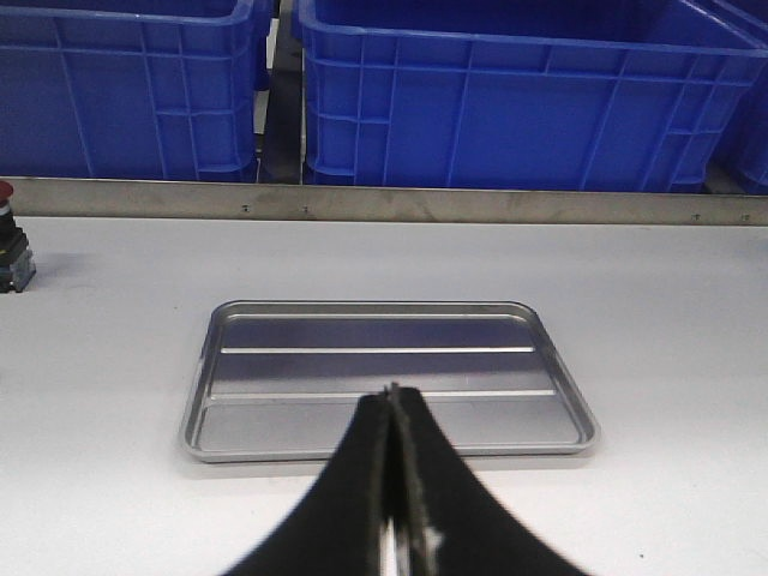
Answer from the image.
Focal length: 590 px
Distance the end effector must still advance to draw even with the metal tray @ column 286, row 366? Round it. approx. 0.24 m
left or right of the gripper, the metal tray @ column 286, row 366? left
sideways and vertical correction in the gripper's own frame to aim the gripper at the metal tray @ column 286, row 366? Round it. left by 0.07 m / down by 0.12 m
